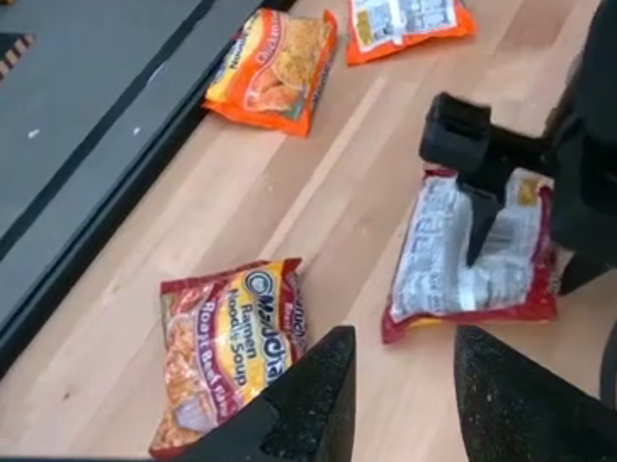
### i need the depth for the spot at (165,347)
17.1 in

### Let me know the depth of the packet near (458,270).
13.0 in

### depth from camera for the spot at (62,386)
17.4 in

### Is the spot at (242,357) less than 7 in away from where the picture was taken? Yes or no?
no

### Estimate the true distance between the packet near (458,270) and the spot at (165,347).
9.3 in

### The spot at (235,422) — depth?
2.6 in

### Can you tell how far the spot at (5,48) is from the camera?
95.8 in

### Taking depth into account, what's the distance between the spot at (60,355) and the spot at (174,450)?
6.0 in

